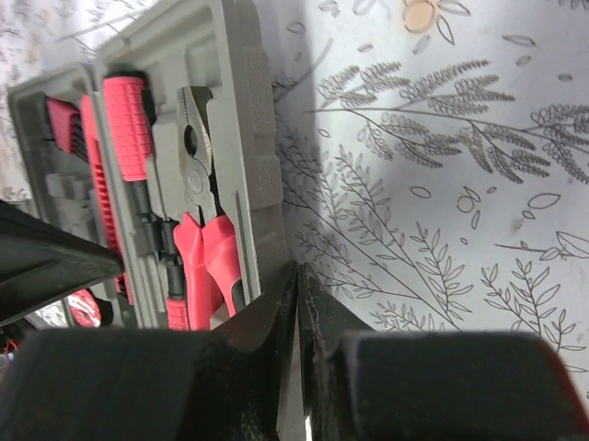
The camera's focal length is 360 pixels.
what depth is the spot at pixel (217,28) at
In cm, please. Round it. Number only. 12
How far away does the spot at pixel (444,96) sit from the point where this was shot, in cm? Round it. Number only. 12
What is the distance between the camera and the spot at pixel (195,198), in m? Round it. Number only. 0.16
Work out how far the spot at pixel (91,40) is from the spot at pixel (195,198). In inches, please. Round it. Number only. 6
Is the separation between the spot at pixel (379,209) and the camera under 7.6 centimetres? No
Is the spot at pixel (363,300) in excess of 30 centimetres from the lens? No
